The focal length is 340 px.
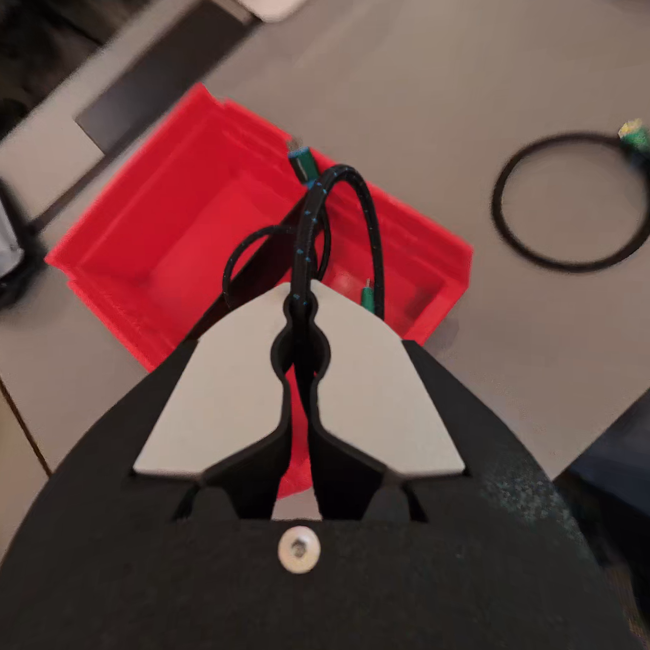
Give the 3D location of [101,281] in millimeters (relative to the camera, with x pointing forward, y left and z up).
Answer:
(318, 217, 43)

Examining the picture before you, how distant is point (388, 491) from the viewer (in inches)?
2.42

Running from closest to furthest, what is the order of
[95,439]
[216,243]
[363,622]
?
[363,622]
[95,439]
[216,243]

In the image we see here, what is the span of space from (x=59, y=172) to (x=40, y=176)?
31mm

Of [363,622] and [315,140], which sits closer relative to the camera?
[363,622]

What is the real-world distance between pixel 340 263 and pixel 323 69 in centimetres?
25.4

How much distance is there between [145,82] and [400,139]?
361mm

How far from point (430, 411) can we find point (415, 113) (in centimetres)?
39.6

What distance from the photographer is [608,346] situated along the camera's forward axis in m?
0.305

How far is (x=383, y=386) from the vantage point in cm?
8.2

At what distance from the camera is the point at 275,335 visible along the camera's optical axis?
0.315ft

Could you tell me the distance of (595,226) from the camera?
324 millimetres

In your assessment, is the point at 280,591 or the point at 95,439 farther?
the point at 95,439

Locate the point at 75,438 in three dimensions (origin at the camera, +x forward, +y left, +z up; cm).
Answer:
(36.2, 27.1, -12.3)

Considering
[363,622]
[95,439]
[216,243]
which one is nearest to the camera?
[363,622]

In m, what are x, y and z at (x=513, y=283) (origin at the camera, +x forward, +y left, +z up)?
(0.325, -0.173, 0.040)

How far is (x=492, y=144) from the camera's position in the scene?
35.3 cm

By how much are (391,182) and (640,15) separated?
298mm

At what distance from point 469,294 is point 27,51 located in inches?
87.95

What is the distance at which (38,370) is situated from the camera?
38.4 centimetres

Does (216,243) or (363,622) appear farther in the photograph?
(216,243)

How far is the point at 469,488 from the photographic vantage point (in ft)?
0.208

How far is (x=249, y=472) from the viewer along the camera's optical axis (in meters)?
0.068
